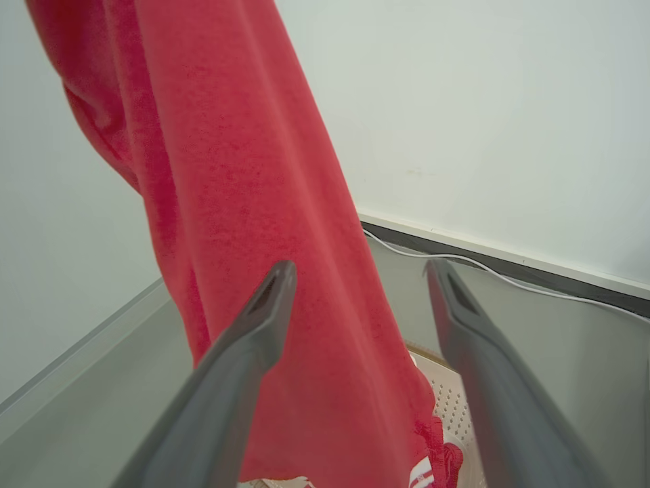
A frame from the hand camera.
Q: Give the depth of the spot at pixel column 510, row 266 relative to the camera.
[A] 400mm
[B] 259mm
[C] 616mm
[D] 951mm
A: C
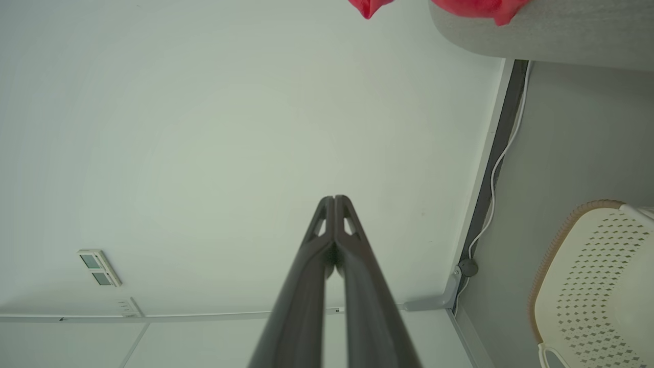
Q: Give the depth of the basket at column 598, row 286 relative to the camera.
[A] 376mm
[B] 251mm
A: A
